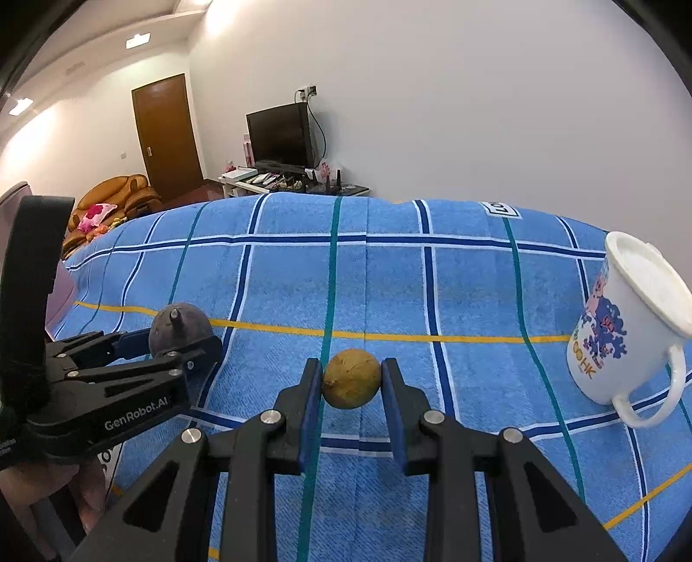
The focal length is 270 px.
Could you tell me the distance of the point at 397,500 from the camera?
0.100m

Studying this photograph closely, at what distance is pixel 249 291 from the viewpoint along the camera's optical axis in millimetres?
209

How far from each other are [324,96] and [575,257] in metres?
1.626

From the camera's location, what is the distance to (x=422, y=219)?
8.08 inches

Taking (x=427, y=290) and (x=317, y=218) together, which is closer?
(x=427, y=290)

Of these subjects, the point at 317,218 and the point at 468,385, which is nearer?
the point at 468,385

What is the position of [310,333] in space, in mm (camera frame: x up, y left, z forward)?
(-25, 27, 187)

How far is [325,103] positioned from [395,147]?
1.871ft

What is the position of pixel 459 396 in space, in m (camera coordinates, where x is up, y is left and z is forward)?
(-0.059, -0.067, 0.142)

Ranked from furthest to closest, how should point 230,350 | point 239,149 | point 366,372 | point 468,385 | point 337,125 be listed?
point 239,149 > point 337,125 > point 230,350 > point 468,385 > point 366,372

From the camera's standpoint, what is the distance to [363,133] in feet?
4.060

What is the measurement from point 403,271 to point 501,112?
1018mm

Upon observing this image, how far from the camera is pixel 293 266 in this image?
21.2 cm

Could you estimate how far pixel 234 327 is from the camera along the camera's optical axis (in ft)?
0.626

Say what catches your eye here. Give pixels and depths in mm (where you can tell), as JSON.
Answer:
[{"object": "small yellow-brown round fruit", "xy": [351, 379], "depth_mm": 108}, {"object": "white mug", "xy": [626, 328]}, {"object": "cloth", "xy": [389, 281], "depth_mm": 200}]

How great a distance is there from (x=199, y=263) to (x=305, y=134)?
149.9cm

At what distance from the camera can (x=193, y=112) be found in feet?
8.995

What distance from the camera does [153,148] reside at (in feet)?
8.683
